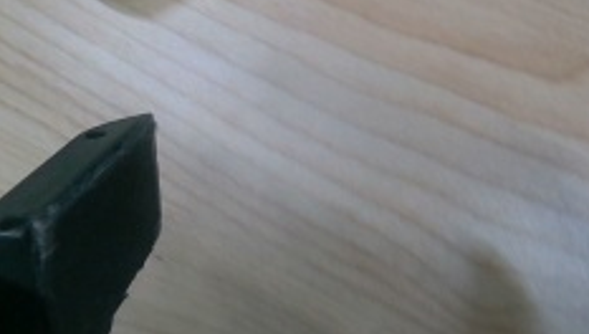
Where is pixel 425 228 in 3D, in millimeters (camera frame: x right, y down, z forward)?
(30, 14, 124)

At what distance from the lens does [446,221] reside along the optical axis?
12.4 centimetres

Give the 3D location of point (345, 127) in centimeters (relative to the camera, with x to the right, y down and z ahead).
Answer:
(1.2, -1.0, 13.4)

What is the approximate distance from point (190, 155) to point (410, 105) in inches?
2.17

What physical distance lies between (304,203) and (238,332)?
3.1 cm

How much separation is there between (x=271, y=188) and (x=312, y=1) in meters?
0.06

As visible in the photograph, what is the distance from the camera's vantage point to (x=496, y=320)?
0.12 m

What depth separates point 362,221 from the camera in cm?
12.4

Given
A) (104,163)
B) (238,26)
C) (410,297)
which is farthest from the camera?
(238,26)

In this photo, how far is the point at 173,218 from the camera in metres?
0.12

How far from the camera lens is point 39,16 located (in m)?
0.15

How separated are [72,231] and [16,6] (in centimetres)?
10.6

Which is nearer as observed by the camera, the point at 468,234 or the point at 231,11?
the point at 468,234

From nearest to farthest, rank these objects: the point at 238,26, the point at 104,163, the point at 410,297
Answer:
the point at 104,163
the point at 410,297
the point at 238,26

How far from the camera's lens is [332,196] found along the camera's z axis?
127mm

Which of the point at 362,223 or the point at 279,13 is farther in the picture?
the point at 279,13

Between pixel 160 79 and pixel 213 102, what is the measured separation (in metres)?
0.01

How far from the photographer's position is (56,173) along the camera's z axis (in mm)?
75

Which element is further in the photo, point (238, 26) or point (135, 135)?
point (238, 26)

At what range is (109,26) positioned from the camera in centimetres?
14.6

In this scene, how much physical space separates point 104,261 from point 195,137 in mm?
59

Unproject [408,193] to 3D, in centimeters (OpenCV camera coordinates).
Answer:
(2.6, 0.6, 12.7)

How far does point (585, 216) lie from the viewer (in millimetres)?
124
